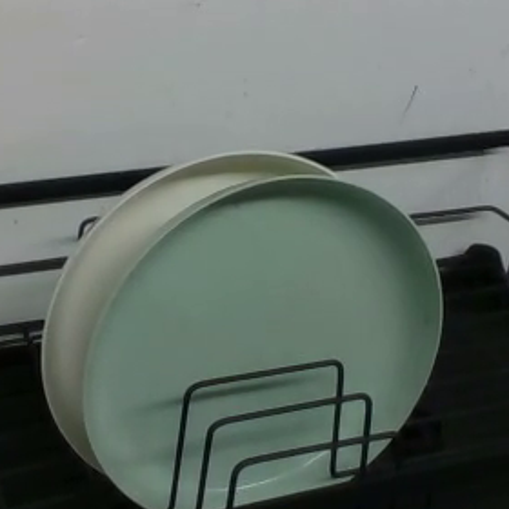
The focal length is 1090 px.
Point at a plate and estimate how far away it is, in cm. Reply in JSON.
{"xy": [264, 308], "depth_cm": 56.5}
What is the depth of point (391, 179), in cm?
76.8
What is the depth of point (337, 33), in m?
0.678
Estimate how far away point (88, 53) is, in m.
0.632
